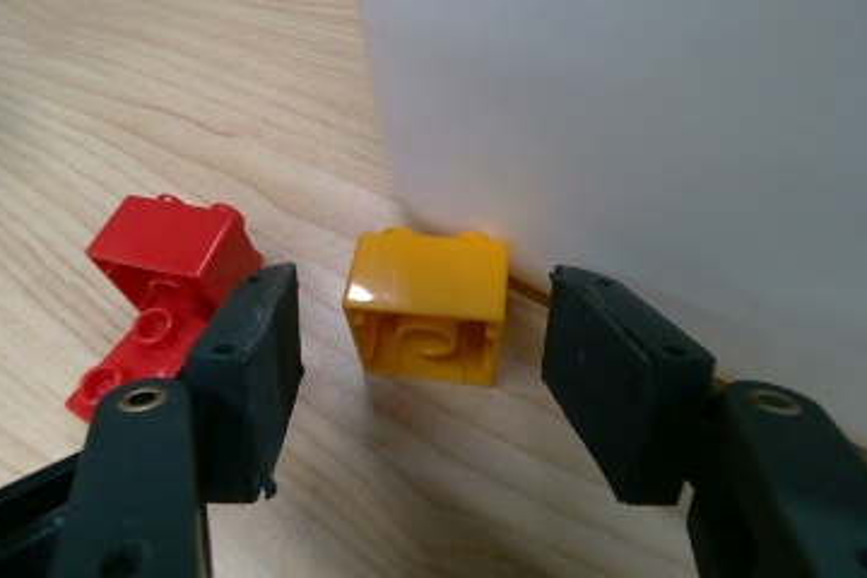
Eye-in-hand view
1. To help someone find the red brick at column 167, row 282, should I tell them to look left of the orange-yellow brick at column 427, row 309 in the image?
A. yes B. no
A
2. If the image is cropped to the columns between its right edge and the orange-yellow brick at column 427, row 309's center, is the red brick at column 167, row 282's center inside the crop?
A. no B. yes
A
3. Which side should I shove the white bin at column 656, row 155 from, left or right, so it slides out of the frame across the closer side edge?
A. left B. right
A
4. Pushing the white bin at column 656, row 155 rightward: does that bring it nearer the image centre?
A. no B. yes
A
